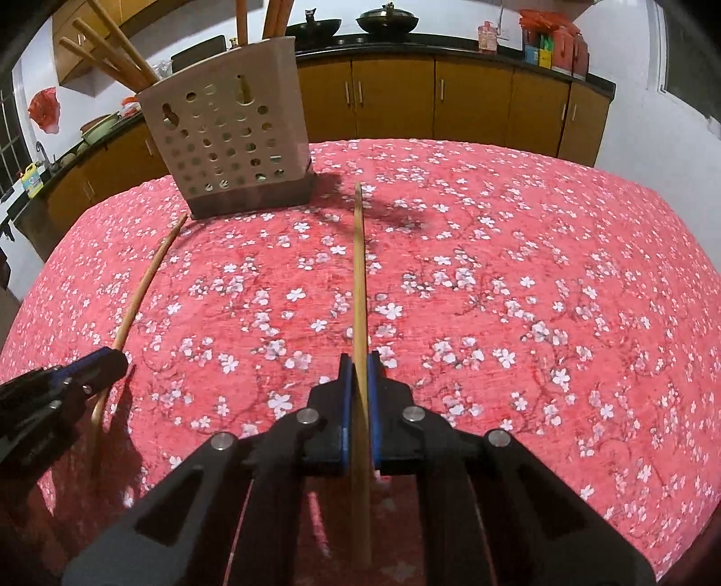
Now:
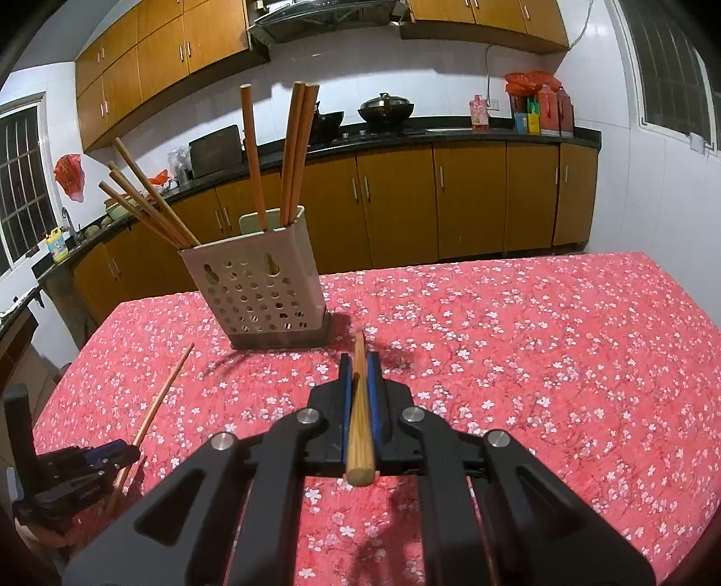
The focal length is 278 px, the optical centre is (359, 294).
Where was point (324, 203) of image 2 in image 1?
[313, 106]
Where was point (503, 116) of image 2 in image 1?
[513, 47]
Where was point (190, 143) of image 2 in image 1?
[172, 57]
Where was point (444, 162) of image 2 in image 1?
[446, 75]
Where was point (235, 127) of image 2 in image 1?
[221, 37]
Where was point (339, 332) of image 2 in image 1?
[325, 190]
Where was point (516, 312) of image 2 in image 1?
[541, 195]
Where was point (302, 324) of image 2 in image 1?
[278, 172]
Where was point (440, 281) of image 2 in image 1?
[450, 153]
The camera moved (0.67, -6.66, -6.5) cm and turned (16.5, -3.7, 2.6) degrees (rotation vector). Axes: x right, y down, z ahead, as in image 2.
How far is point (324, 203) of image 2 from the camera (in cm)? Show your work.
In image 1: (313, 106)
Lens distortion: too large to triangulate
Depth by eye ~ 135.3 cm
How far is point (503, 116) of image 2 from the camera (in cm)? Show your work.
In image 1: (513, 47)
Lens distortion: too large to triangulate
Depth by eye ~ 150.7 cm
